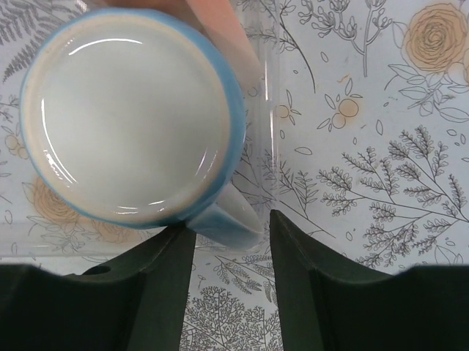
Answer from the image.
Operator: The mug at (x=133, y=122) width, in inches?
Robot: 3.1 in
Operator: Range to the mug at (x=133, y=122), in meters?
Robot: 0.099 m
